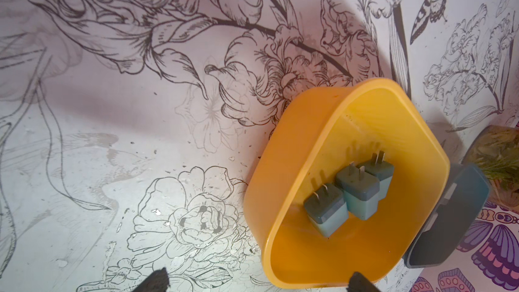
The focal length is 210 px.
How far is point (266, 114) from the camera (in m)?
0.18
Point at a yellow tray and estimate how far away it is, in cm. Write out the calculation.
Pixel: (260, 194)
Edge pixels: (277, 286), (403, 90)
Apparent size = sqrt((403 - 277)^2 + (286 - 90)^2) = 233 px
Actual size: about 16.1 cm
Distance = focal length * actual size / apparent size = 210 * 16.1 / 233 = 14.5 cm
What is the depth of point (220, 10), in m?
0.13
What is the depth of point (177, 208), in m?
0.17
